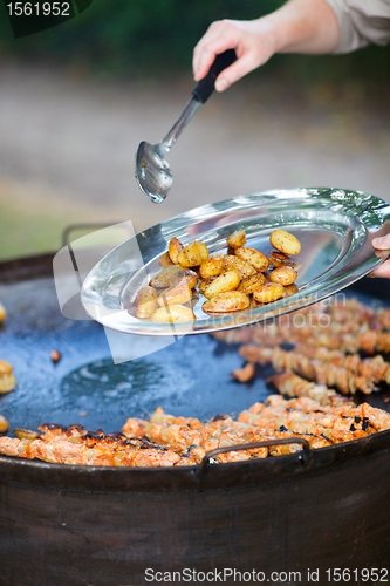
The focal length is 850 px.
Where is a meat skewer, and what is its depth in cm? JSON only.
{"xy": [320, 368], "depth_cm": 137.1}
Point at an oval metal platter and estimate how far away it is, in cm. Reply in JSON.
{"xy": [254, 213], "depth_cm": 121.4}
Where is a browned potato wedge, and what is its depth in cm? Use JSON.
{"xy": [226, 302], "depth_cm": 101.3}
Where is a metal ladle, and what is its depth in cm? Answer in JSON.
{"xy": [156, 152], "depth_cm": 117.0}
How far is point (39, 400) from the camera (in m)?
1.303
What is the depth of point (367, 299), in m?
1.558
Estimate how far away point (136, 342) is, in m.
1.477
